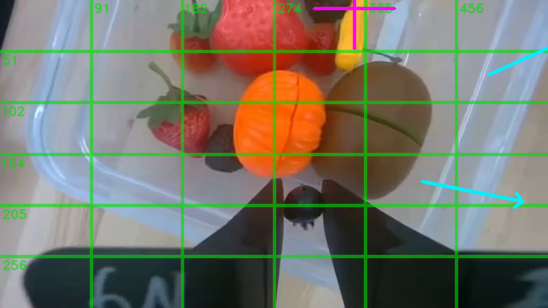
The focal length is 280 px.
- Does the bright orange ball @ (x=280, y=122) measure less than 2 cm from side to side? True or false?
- False.
